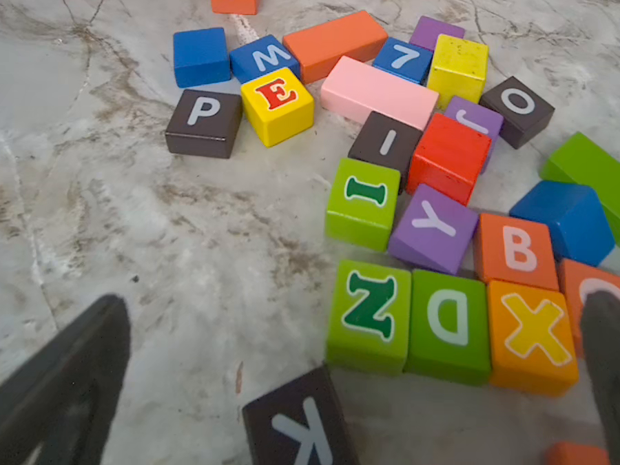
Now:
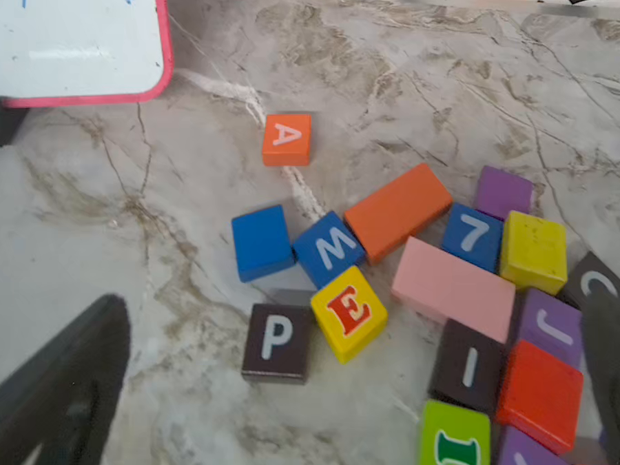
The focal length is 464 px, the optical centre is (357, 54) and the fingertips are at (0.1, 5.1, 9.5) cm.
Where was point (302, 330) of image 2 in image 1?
[230, 118]
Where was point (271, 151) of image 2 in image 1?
out of view
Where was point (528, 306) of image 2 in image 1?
[449, 108]
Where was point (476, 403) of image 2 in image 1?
[390, 164]
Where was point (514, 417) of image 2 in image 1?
[422, 163]
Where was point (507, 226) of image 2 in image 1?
[434, 45]
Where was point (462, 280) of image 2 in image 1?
[388, 86]
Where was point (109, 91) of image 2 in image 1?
out of view
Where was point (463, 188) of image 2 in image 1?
[400, 36]
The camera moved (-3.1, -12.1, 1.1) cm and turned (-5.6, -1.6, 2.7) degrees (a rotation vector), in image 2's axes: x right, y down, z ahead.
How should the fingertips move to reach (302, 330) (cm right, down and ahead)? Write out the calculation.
In image 1: (230, 118)
Lens distortion: small
Corrected for the turn = (230, 118) rotated by (5.6, 1.6, -2.7) degrees = (247, 77)
Shift in y = 77 - 330 = -253 px
Pixels from centre = 77 - 54 = 23 px
Depth = (focal length * move down - pixels from centre * move ahead) / shift = (464 * (-12.1) - 23 * 1.1) / (-253) = (-5614.4 - 25.3) / (-253) = -5639.7 / (-253) = 22.3 cm
Right of the camera ~ -2.6 cm
Down from the camera ~ 12.4 cm
Offset = (right, down, depth) - fingertips = (-2.6, 12.4, 22.3) - (0.1, 5.1, 9.5) = (-2.7, 7.3, 12.8) cm
Would closing now pinch that exact spot? no
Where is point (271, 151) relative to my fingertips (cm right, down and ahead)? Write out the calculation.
In image 1: out of view, so can't triangulate
Depth by eye ~ 29.3 cm
Right of the camera ~ -5.4 cm
Down from the camera ~ 5.7 cm
Offset = (right, down, depth) - fingertips = (-5.4, 5.7, 29.3) - (0.1, 5.1, 9.5) = (-5.5, 0.6, 19.8) cm
Would closing now pinch that exact spot? no
